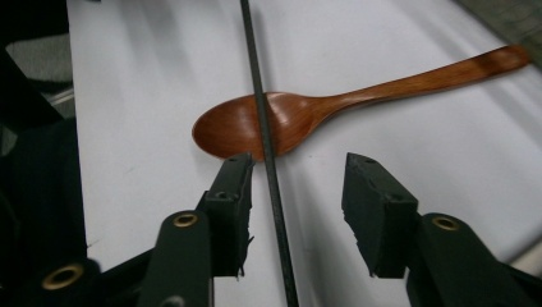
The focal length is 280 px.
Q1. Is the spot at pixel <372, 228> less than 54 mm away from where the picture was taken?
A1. No

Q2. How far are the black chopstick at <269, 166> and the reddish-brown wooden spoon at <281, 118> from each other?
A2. Around 29 mm

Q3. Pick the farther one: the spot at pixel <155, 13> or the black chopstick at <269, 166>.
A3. The spot at pixel <155, 13>

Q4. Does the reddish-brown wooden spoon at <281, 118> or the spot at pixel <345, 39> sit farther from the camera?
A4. The spot at pixel <345, 39>

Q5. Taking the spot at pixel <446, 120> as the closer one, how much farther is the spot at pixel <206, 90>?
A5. Around 39 mm

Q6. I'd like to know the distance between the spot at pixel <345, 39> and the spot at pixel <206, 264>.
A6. Around 175 mm

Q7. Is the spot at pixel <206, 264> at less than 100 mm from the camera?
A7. Yes

